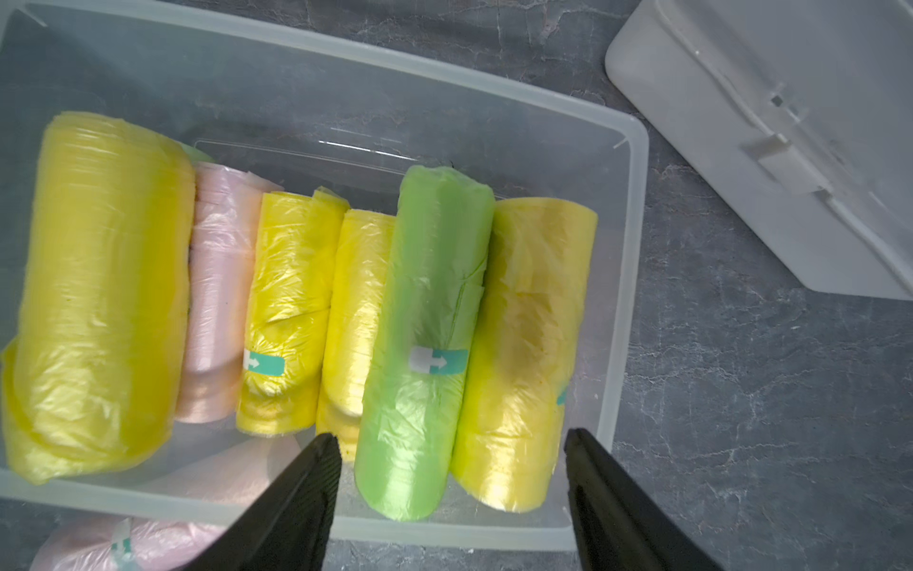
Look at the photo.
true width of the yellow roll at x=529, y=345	5.0 centimetres.
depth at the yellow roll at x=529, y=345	14.3 centimetres.
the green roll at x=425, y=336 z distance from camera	13.8 centimetres.
